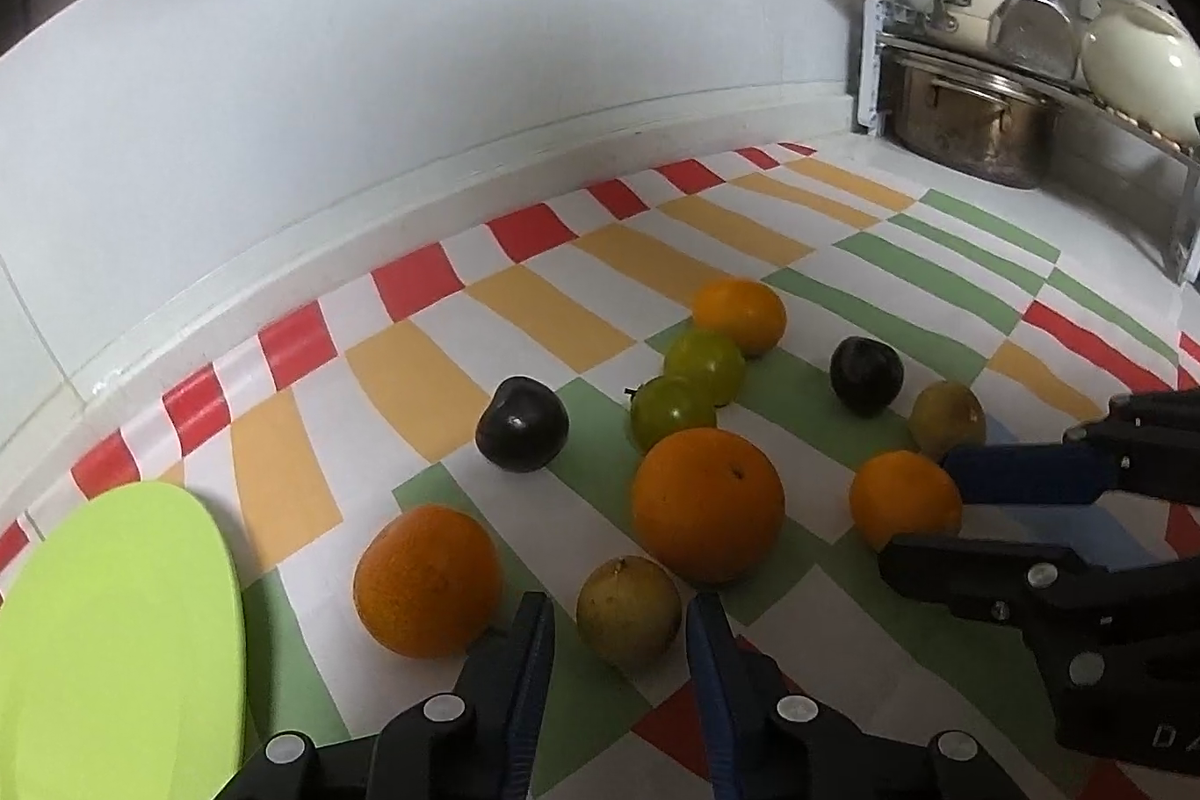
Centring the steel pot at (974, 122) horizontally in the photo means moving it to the left.
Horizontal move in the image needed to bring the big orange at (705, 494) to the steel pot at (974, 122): right.
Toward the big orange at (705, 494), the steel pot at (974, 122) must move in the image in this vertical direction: down.
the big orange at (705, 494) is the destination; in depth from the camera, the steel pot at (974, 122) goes closer
